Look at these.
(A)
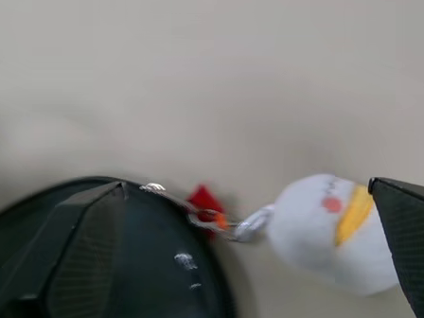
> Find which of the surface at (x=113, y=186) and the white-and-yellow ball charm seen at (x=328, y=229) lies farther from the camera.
The white-and-yellow ball charm seen at (x=328, y=229).
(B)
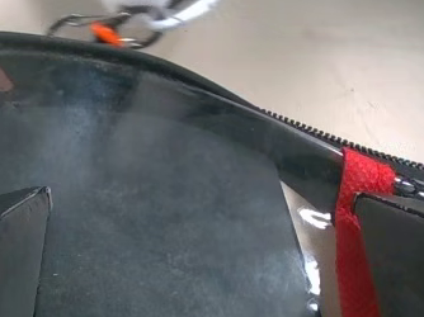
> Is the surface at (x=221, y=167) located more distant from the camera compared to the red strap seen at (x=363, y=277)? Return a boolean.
True
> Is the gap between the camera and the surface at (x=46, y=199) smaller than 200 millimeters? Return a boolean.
True
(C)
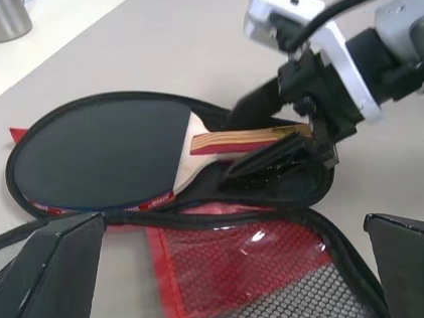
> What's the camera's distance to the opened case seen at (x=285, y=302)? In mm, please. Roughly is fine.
217 millimeters.
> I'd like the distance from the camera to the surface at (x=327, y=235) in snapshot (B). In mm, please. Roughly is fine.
121 millimeters.
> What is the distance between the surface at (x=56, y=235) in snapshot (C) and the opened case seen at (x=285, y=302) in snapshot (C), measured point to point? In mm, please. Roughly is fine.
172 millimeters.
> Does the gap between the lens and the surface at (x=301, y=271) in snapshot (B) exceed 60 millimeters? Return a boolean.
True
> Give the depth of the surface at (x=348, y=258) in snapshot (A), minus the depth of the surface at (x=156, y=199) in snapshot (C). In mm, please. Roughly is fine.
-127 millimeters.
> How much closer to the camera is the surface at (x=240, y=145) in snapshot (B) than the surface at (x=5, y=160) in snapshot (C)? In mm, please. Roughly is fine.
240 millimeters.
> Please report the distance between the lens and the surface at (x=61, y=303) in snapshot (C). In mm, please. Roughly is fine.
70 millimeters.
